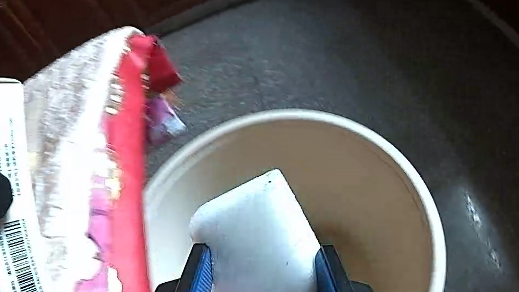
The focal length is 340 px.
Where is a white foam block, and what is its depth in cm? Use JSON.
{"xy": [260, 258], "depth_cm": 10.4}
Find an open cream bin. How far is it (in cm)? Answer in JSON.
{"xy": [418, 198], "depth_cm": 23.3}
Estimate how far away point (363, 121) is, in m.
0.838
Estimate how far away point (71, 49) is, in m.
1.221
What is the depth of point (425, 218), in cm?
22.5
